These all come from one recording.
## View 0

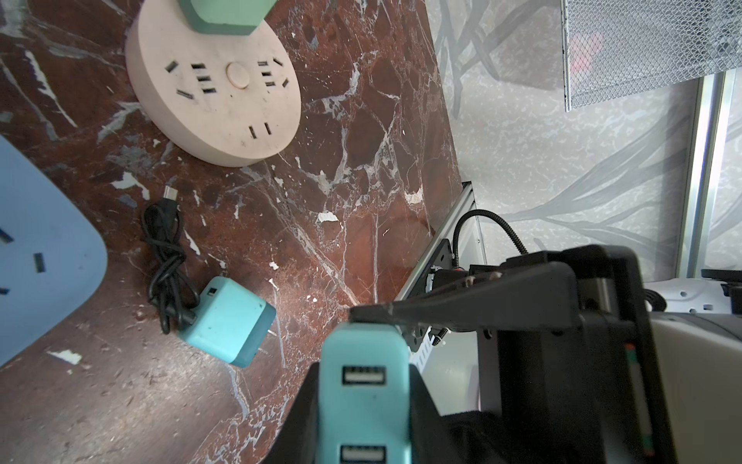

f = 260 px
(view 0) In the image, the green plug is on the left.
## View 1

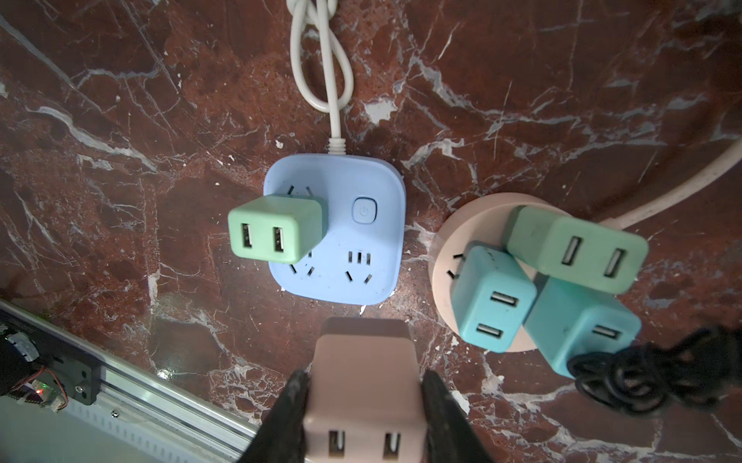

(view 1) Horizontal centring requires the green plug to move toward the left.
